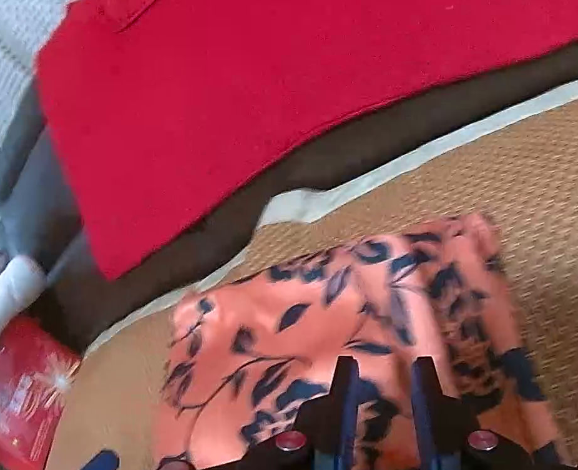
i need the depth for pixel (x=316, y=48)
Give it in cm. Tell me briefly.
In camera coordinates, pixel (x=316, y=48) has a depth of 41.3 centimeters.
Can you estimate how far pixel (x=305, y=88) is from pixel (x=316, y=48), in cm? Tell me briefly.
The 3D distance between pixel (x=316, y=48) and pixel (x=305, y=88) comes to 5.1 centimeters.
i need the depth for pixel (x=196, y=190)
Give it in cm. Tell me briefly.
The distance between the lens and pixel (x=196, y=190) is 53.5 centimeters.
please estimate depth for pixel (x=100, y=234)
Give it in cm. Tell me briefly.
Along the camera's viewing axis, pixel (x=100, y=234) is 64.1 centimeters out.
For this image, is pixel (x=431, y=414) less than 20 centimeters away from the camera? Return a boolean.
True
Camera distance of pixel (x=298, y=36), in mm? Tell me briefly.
The estimated depth of pixel (x=298, y=36) from the camera is 415 millimeters.
